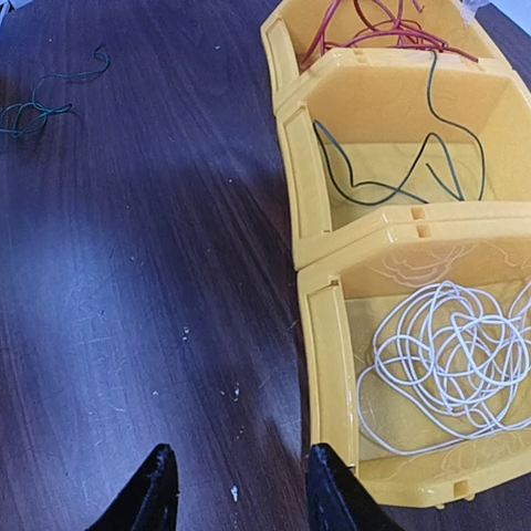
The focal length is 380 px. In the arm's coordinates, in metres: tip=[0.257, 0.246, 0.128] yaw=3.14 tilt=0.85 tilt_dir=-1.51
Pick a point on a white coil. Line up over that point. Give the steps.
White coil: pixel (453, 367)
Where the gripper would land: (258, 445)
Error right in the image ~ 0.120 m
Error up in the image ~ 0.034 m
Image right, in the arm's axes = (cos(yaw), sin(yaw)) = (cos(3.14), sin(3.14)) = (-1.000, 0.002)
Image up, in the arm's axes = (-sin(yaw), cos(yaw)) = (-0.002, -1.000)
Move = error right * image right + error up * image up = 0.120 * (-1.000, 0.002) + 0.034 * (-0.002, -1.000) = (-0.120, -0.034) m
Goal = tip + move = (0.257, 0.246) + (-0.120, -0.034) = (0.137, 0.212) m
Distance to move = sqrt((-0.120)**2 + (-0.034)**2) = 0.125 m
Lined up before the move (within 0.02 m)? 0.125 >= 0.02, so no
